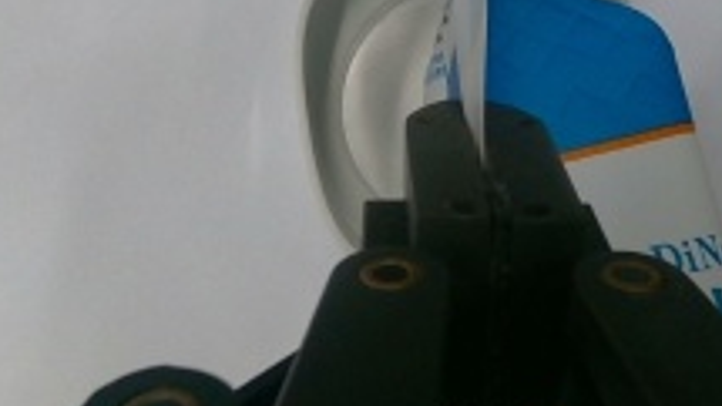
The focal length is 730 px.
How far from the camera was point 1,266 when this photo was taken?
0.268m

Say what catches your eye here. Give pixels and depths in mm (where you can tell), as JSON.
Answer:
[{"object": "blue top panel", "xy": [582, 58], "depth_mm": 137}, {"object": "grey flip cap", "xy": [371, 65]}]

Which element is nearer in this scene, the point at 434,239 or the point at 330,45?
the point at 434,239

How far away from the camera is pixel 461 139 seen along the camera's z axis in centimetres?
11.1

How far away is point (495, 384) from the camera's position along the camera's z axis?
8.8 cm

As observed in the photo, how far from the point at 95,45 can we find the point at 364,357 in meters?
0.225

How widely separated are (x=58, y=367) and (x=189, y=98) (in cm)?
10.6

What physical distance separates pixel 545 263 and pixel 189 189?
195 millimetres

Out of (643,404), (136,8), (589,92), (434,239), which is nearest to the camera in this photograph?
(643,404)

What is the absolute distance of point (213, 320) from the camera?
265mm

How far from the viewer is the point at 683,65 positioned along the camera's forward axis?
25.1cm

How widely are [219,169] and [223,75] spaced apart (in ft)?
0.108

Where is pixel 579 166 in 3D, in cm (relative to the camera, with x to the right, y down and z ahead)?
(4.2, -0.7, 13.6)

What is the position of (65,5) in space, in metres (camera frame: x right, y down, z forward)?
(-0.102, -0.069, 0.260)

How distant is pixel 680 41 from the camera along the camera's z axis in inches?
9.88

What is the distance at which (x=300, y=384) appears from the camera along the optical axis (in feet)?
0.210

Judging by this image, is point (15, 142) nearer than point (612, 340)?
No

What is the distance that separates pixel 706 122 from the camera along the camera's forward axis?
0.826 feet
